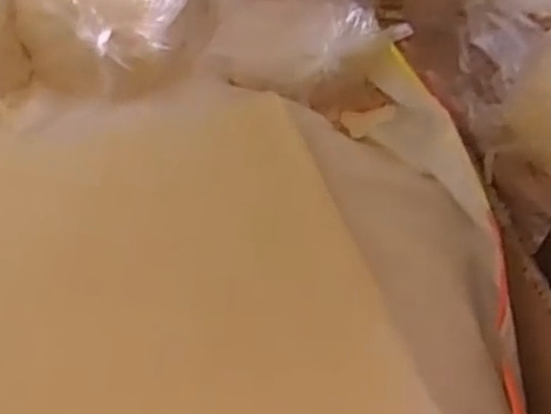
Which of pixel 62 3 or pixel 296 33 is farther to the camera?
pixel 296 33

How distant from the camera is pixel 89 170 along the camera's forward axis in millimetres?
594

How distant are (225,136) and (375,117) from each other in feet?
0.522

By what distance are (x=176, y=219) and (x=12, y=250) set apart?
133mm

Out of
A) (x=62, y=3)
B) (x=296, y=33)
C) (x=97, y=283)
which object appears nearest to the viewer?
(x=97, y=283)

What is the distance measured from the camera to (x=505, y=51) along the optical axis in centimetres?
71.3

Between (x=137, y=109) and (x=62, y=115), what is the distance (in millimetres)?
72

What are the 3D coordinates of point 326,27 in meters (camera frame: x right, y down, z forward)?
(0.047, -0.173, 0.668)

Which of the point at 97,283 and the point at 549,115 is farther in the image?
the point at 549,115

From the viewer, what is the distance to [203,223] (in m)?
0.566

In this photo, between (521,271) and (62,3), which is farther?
(62,3)

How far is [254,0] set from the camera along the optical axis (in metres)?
0.720

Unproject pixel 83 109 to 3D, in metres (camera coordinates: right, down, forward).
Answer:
(-0.185, -0.093, 0.644)

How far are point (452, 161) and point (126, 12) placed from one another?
1.030ft

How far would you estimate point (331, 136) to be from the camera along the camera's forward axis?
2.138 feet

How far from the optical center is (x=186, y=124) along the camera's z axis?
0.636 m

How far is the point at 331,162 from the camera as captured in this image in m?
0.645

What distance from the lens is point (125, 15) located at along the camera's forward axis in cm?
61.5

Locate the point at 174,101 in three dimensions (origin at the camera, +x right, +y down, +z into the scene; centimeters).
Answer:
(-9.8, -10.1, 65.5)

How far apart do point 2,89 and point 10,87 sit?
0.010m

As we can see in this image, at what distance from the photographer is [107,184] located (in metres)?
0.585

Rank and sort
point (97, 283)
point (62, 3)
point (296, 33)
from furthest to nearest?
point (296, 33) → point (62, 3) → point (97, 283)

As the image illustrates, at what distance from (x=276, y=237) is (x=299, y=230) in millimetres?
19
